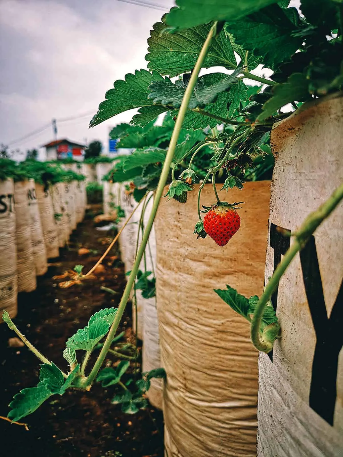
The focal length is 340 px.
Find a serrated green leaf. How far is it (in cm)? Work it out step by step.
Position in the image: (199, 91)
Edges: (148, 97), (235, 80)
Span in pixels = sqrt((235 - 148)^2 + (97 - 80)^2) = 89 px
Physical span ≈ 5.4 cm
Distance from the camera = focal length * physical span / span in pixels = 340 * 5.4 / 89 = 20.6 cm
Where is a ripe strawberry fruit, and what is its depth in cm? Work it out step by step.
Position in the image: (221, 222)
Edges: (219, 245), (223, 202)
Span in pixels = sqrt((223 - 219)^2 + (245 - 202)^2) = 43 px
Physical span ≈ 3.4 cm
Distance from the camera = focal length * physical span / span in pixels = 340 * 3.4 / 43 = 26.9 cm
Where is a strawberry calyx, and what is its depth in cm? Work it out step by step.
Position in the image: (222, 204)
Edges: (200, 211), (243, 202)
Span in pixels = sqrt((243 - 200)^2 + (211 - 202)^2) = 44 px
Physical span ≈ 3.5 cm
Distance from the camera = focal length * physical span / span in pixels = 340 * 3.5 / 44 = 27.0 cm
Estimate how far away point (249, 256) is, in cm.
34.8
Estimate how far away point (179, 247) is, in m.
0.40
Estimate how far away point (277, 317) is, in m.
0.23
